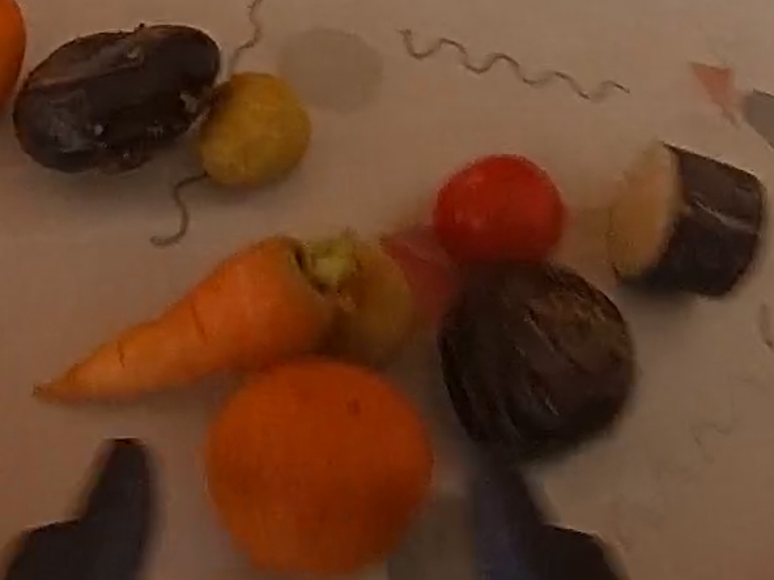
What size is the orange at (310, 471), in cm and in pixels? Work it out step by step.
Real span ≈ 3.8 cm
Edge pixels: (219, 517), (419, 417)
Apparent span = √((419 - 219)² + (517 - 417)²) = 224 px
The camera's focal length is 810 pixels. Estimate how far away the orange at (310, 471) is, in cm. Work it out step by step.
Distance = focal length · real span / apparent span = 810 · 3.8 / 224 = 13.7 cm
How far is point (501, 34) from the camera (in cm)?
23.2
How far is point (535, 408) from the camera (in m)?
0.151
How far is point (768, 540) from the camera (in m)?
0.159
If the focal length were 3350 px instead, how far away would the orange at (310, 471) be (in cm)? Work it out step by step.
Distance = focal length · real span / apparent span = 3350 · 3.8 / 224 = 56.8 cm
